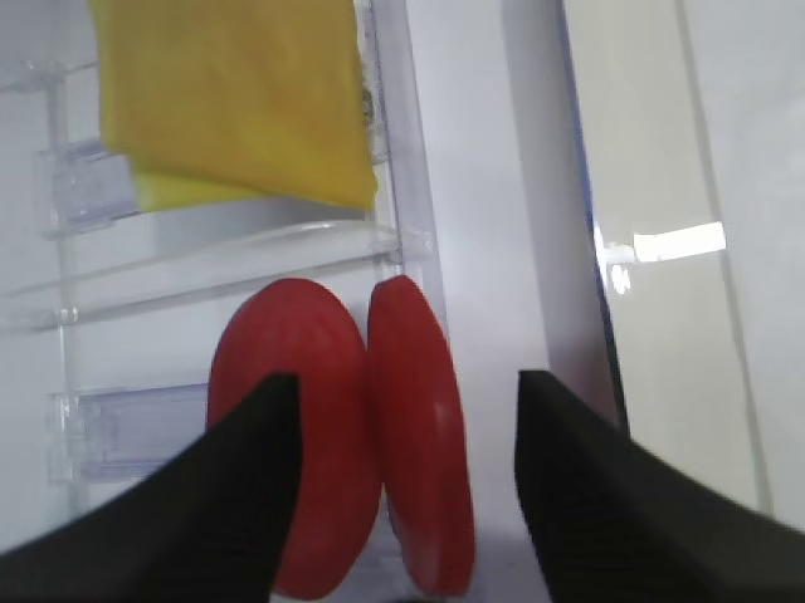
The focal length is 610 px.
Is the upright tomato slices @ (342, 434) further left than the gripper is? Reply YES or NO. YES
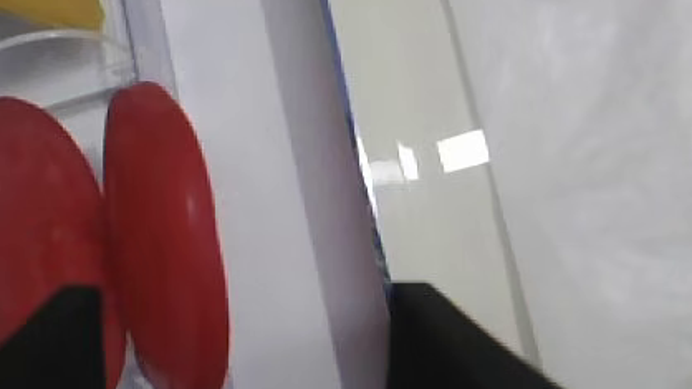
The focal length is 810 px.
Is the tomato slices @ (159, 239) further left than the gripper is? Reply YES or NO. YES
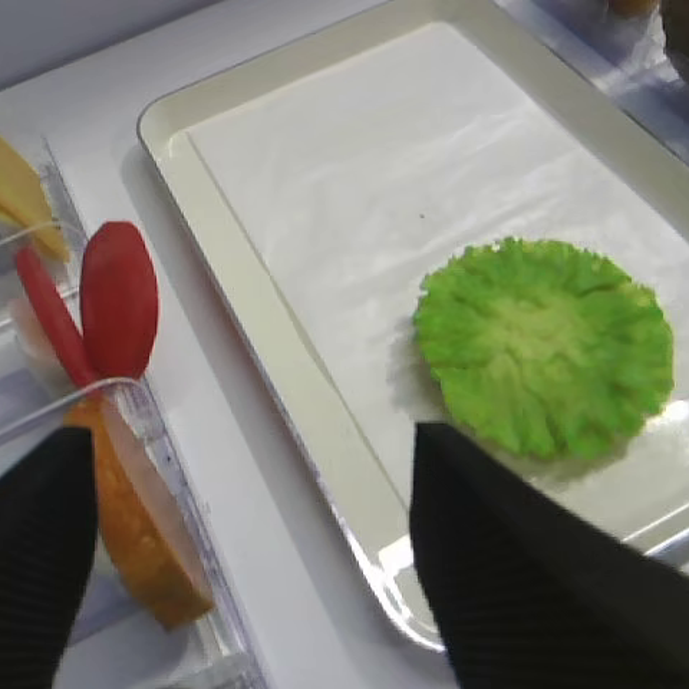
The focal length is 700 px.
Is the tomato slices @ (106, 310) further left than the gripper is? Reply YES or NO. YES
